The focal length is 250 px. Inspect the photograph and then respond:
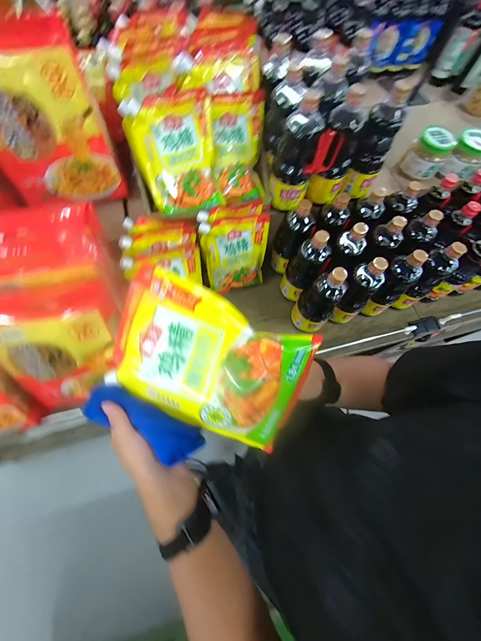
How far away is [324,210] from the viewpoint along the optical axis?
2.288ft

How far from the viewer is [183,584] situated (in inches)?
10.97

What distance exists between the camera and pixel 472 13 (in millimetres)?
845

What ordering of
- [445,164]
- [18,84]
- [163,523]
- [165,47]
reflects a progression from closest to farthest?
[163,523] < [18,84] < [165,47] < [445,164]

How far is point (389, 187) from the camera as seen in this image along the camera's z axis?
0.835 m

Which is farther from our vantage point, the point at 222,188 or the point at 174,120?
the point at 222,188

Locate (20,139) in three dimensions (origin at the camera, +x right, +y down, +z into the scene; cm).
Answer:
(-45.6, -37.6, 52.2)

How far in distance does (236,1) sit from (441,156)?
4.979 ft

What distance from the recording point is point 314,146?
602 mm

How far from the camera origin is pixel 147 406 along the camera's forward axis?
1.095 ft

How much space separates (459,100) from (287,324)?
116.8 centimetres

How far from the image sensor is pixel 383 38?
34.07 inches

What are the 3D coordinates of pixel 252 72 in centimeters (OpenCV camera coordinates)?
(2.8, -56.8, 57.6)

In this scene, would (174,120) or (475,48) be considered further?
(475,48)

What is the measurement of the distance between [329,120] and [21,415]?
3.119 feet

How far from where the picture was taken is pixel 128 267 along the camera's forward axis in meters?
0.556

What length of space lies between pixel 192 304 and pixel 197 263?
34.5cm

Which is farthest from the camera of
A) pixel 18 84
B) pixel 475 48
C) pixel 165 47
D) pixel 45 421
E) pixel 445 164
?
pixel 475 48

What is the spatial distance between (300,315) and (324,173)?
1.208ft

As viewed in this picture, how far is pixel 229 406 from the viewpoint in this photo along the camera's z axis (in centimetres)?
31.8

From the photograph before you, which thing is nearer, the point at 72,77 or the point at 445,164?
the point at 72,77

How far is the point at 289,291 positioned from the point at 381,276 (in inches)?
9.75

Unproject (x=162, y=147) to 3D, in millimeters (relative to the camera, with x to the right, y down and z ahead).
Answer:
(-181, -406, 590)
